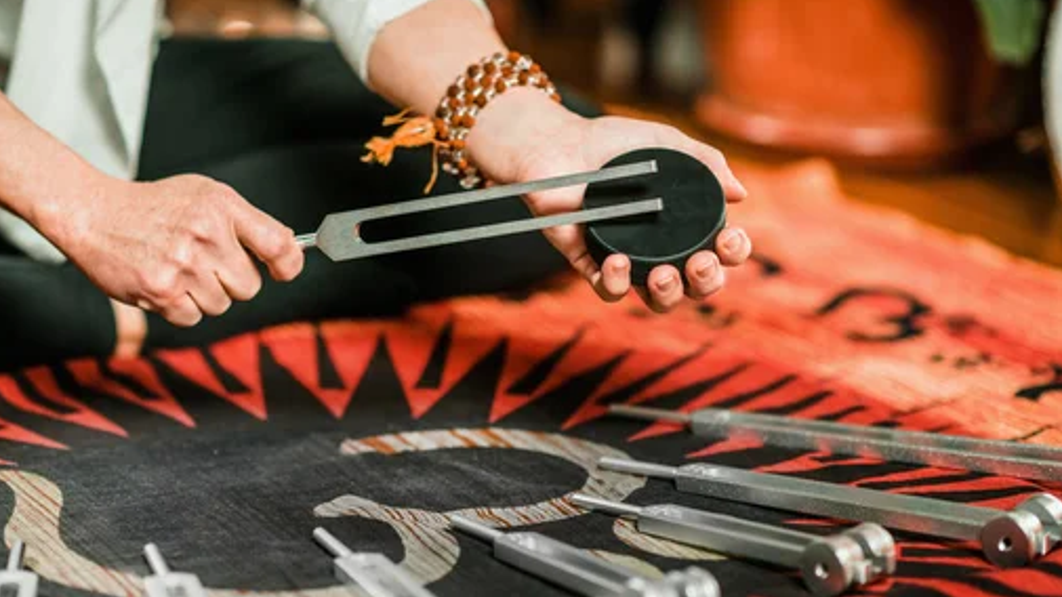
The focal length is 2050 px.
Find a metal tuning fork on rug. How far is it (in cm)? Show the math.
Location: (875, 505)
Endpoints: (598, 463), (1060, 534)
Size in pixels = √((1060 − 598)² + (534 − 463)²) = 467 px
Physical size ≈ 20.8 cm
Depth = focal length × physical size / size in pixels = 2050 × 20.8 / 467 = 91.3 cm
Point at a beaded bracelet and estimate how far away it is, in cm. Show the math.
Location: (459, 116)
Endpoints: (381, 165), (535, 62)
Size in pixels = √((535 − 381)² + (165 − 62)²) = 185 px
Physical size ≈ 9.8 cm
Depth = focal length × physical size / size in pixels = 2050 × 9.8 / 185 = 108.6 cm
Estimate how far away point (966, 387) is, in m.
1.137
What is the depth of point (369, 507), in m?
0.974
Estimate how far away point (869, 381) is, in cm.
114.8
